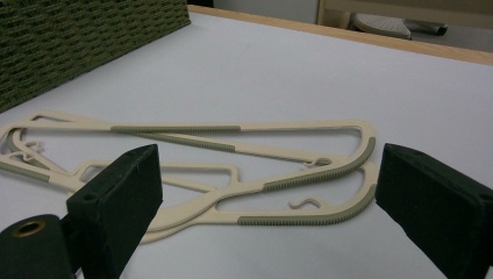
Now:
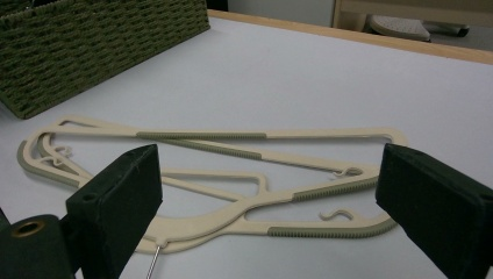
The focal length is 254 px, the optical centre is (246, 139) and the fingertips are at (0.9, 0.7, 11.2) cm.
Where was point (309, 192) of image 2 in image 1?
[280, 182]
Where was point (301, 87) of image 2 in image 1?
[278, 81]
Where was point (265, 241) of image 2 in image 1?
[235, 230]
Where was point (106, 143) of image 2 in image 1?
[80, 138]
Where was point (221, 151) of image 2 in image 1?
[195, 144]
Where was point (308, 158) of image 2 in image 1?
[280, 150]
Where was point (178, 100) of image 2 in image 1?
[155, 94]
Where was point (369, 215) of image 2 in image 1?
[335, 203]
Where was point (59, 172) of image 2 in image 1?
[30, 167]
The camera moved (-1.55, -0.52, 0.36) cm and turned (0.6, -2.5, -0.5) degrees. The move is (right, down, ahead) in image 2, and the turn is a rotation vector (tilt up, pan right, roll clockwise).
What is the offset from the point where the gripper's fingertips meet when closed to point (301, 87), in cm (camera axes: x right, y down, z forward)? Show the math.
Match in image 1: (278, 81)
Lens distortion: small, but there's too little parallax to triangulate reliably
Estimated depth ~ 34.1 cm
Right of the camera = (x - centre x) * depth / focal length = (301 - 246) * 34.1 / 254 = 7.4 cm
Down from the camera = (y - centre y) * depth / focal length = (87 - 139) * 34.1 / 254 = -7.0 cm
Offset = (right, down, depth) - fingertips = (7.4, -7.0, 34.1) - (0.9, 0.7, 11.2) = (6.5, -7.7, 22.9) cm
Between the fingers? no
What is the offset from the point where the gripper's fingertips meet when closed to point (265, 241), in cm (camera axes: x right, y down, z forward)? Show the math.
Match in image 1: (235, 230)
Lens distortion: small
Corrected for the turn = (235, 230) rotated by (-0.6, 2.5, 0.5) degrees = (245, 233)
Disparity in x = 245 - 265 = -20 px
Pixels from centre = 245 - 246 = -1 px
Depth = (focal length * move right - pixels from centre * move ahead) / disparity = (254 * (-1.55) - (-1) * 0.36) / (-20) = (-393.7 - (-0.36)) / (-20) = -393.34 / (-20) = 19.7 cm
Right of the camera = (x - centre x) * depth / focal length = (265 - 246) * 19.7 / 254 = 1.5 cm
Down from the camera = (y - centre y) * depth / focal length = (241 - 139) * 19.7 / 254 = 7.9 cm
Offset = (right, down, depth) - fingertips = (1.5, 7.9, 19.7) - (0.9, 0.7, 11.2) = (0.6, 7.2, 8.5) cm
Between the fingers? no
